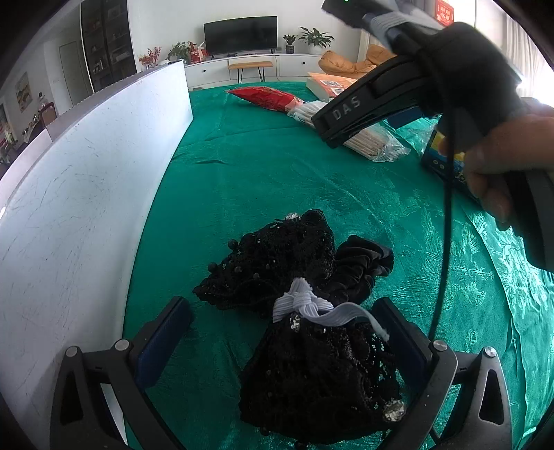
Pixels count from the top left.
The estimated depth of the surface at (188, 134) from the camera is 23.0 centimetres.
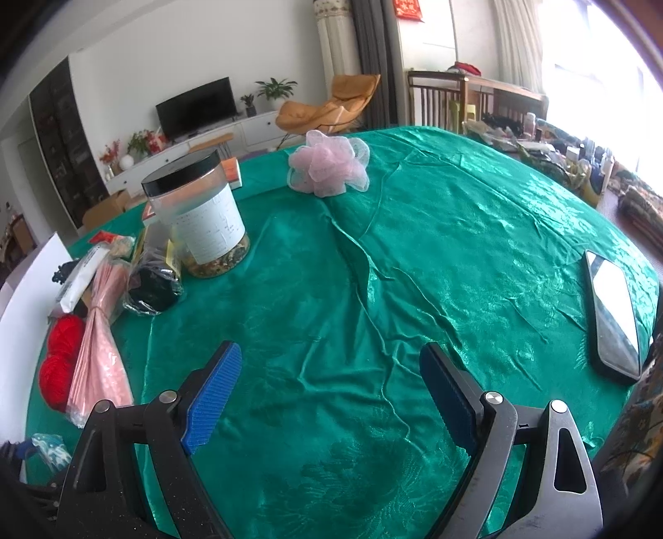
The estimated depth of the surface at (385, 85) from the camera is 190.3 centimetres.
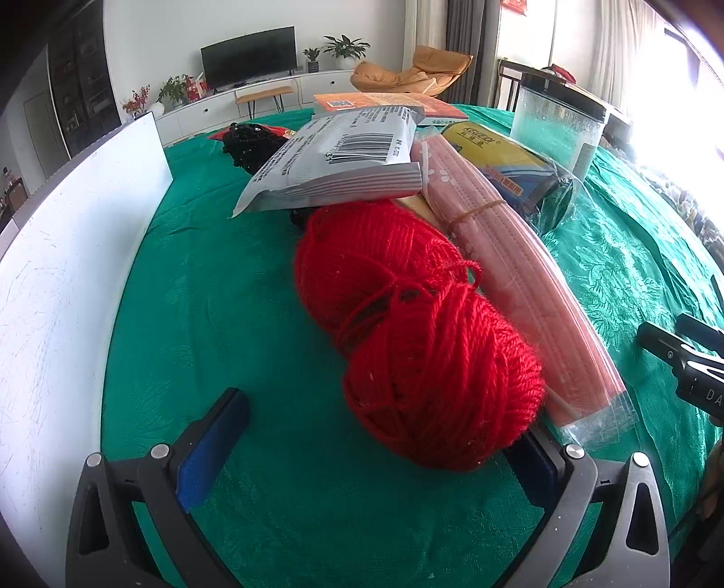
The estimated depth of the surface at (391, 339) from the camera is 7.1 centimetres.
